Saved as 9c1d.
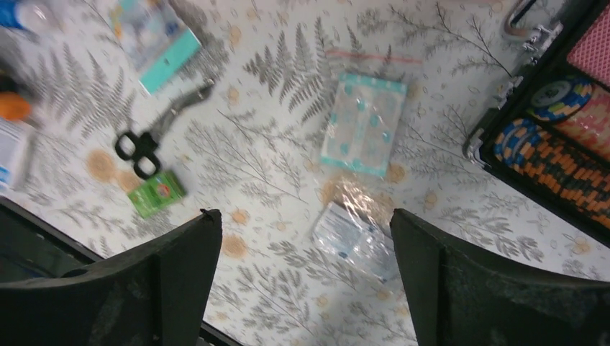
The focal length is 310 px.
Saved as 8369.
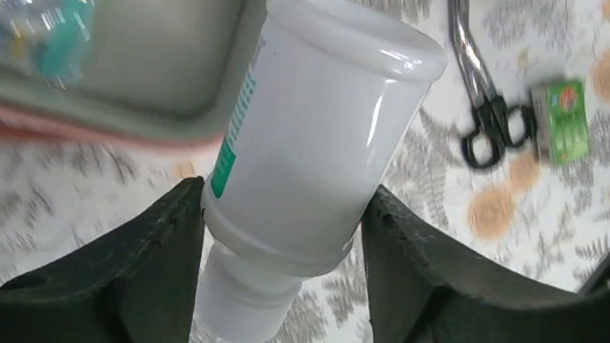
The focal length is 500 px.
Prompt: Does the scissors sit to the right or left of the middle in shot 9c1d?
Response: left

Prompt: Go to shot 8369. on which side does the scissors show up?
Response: right

